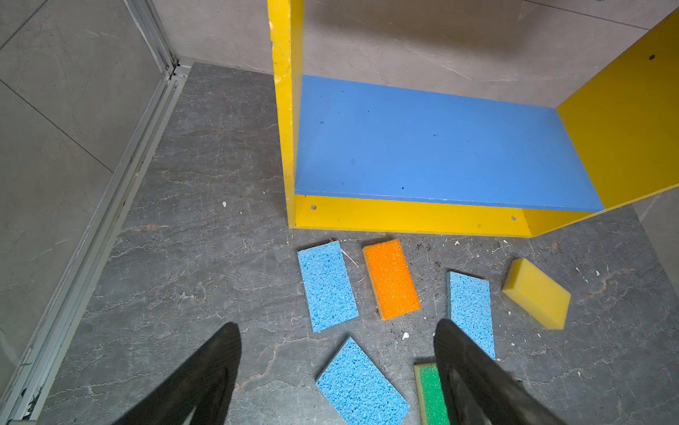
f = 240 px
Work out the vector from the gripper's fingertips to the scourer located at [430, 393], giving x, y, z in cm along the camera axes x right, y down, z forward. 13.5, 21.0, 25.1
